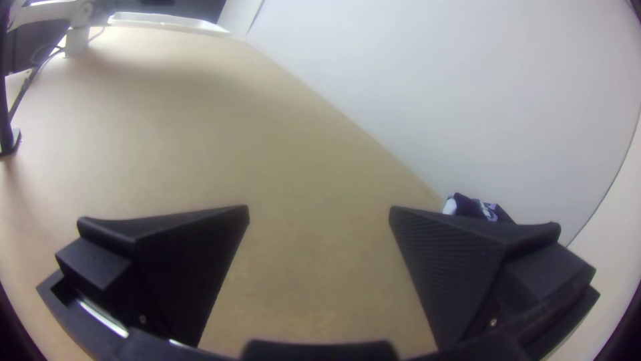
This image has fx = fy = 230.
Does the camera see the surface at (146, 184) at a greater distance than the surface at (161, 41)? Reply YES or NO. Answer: NO
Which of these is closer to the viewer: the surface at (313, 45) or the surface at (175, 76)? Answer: surface at (175, 76)
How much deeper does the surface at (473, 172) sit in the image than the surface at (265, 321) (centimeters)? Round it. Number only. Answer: 47
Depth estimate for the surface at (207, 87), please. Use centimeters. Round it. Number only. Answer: 37
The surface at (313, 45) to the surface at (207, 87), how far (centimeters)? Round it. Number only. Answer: 69
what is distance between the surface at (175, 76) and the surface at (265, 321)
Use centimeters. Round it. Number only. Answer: 41
